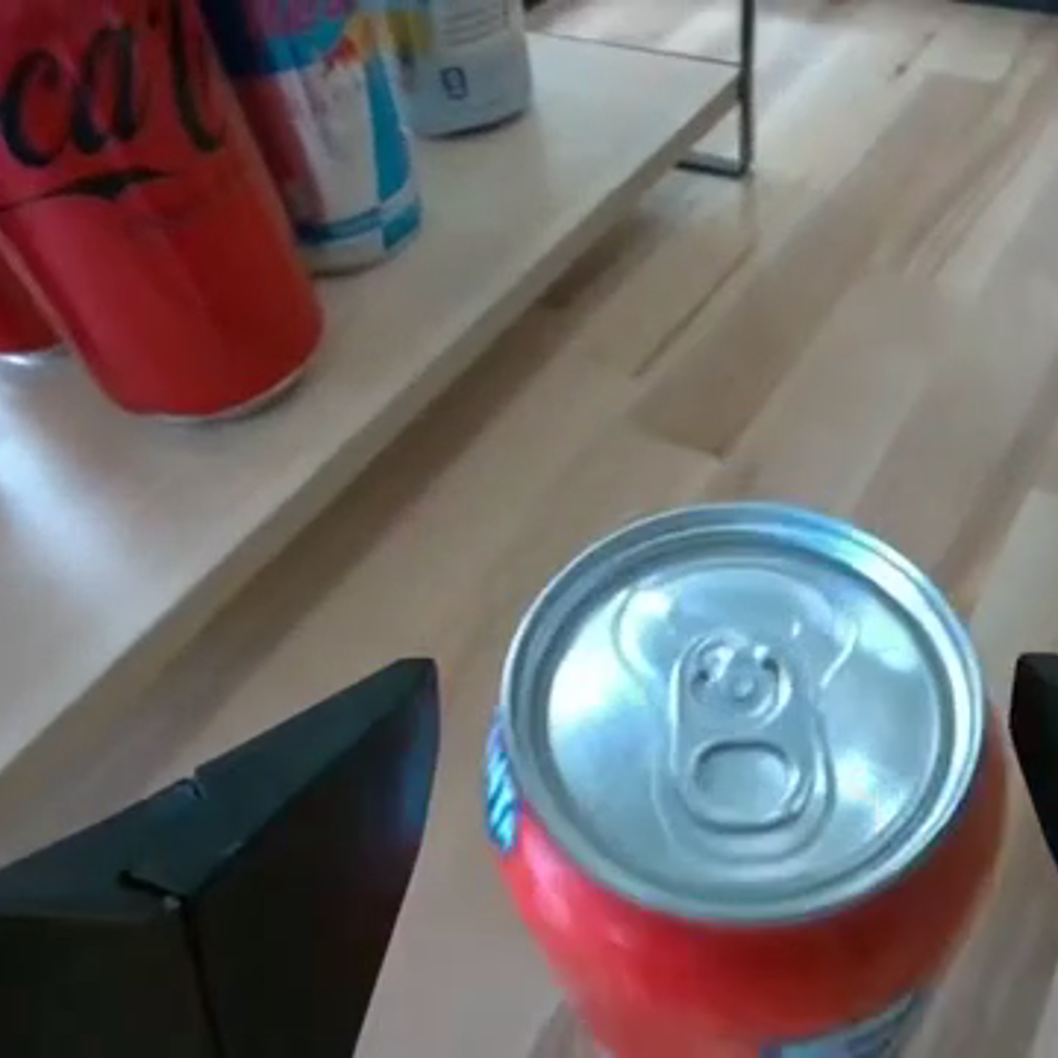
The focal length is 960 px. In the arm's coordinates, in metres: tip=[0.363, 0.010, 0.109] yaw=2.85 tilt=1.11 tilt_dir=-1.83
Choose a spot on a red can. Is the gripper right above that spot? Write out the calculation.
Red can: at (89, 127)
Spot straight below the gripper: (735, 705)
Error right in the image ≈ -0.127 m
Error up in the image ≈ 0.138 m
Image right, in the arm's axes = (cos(yaw), sin(yaw)) = (cos(2.85), sin(2.85)) = (-0.958, 0.287)
Image up, in the arm's axes = (-sin(yaw), cos(yaw)) = (-0.287, -0.958)
Move = error right × image right + error up × image up = -0.127 × (-0.958, 0.287) + 0.138 × (-0.287, -0.958) = (0.082, -0.169) m
New position = tip + move = (0.363, 0.010) + (0.082, -0.169) = (0.445, -0.159) m
Length of the move = √(0.082² + (-0.169)²) = 0.188 m
Lined up (within 0.02 m)? 0.188 ≥ 0.02, so no
